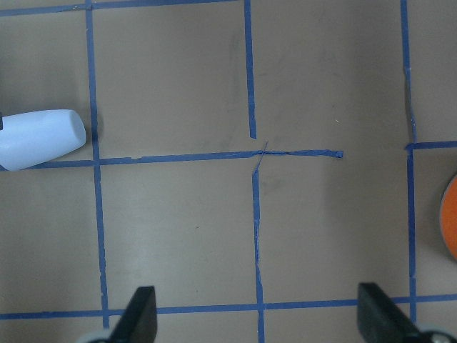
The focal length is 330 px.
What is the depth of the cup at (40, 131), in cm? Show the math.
Actual size ≈ 7.2 cm
Opposite edges: (38, 111), (44, 162)
Size in the image = √((44 - 38)² + (162 - 111)²) = 51 px
Depth = focal length × actual size / size in the image = 330 × 7.2 / 51 = 46.6 cm
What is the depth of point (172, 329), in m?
0.528
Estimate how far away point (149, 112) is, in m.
0.504
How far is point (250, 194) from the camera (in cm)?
51.1
